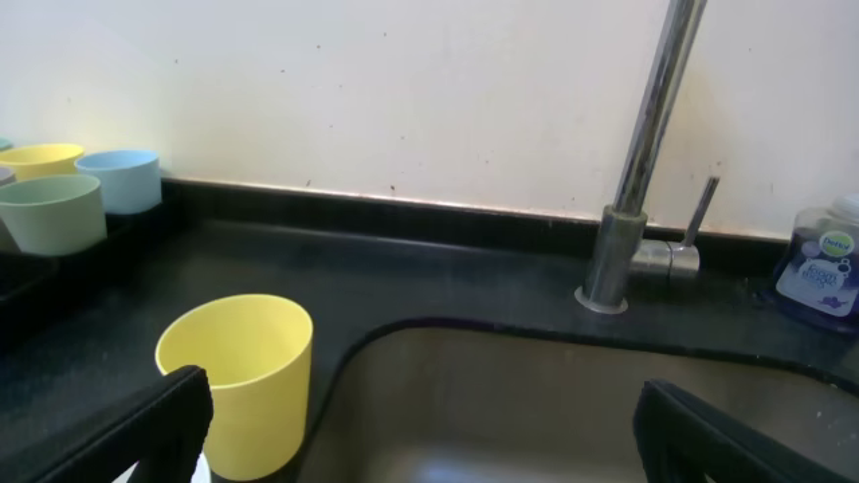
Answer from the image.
**If this photo were rotated 180 degrees, which would then sit nearer the bottom edge, the faucet seen at x=627, y=254 or the cup seen at x=243, y=336?**
the faucet

**A hand reaching in from which edge of the photo is more likely to knock the faucet seen at x=627, y=254, left or right?**
right

**Suppose a fan blew on the faucet seen at x=627, y=254 from the side that faces away from the centre of the picture. Which way would it get pushed, right or left?**
left

